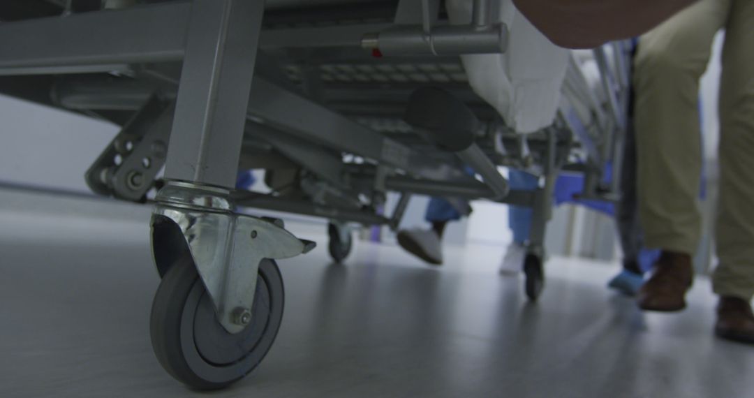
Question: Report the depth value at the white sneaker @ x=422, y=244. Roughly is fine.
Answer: 2.5 m

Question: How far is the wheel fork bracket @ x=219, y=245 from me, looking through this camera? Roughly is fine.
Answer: 0.8 m

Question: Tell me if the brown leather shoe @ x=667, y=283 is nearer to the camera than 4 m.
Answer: Yes

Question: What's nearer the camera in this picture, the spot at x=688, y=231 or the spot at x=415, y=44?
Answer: The spot at x=415, y=44

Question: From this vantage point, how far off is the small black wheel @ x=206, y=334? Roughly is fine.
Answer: 0.8 m

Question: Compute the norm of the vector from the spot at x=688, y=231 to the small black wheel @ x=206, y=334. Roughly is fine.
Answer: 1.2 m

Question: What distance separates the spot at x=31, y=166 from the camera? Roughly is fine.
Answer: 2.4 m

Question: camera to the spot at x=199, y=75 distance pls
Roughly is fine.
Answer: 0.8 m

